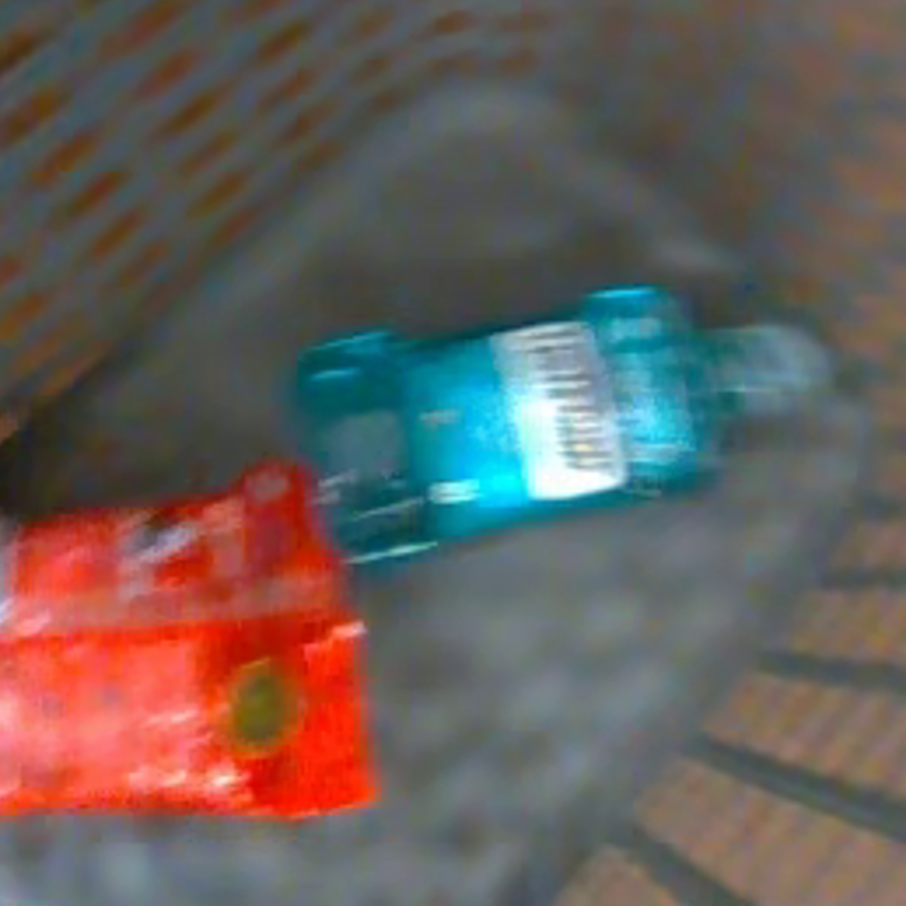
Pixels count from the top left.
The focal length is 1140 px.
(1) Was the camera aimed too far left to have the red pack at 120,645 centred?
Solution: No
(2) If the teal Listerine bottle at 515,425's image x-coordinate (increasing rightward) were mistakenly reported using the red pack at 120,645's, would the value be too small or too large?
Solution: Too small
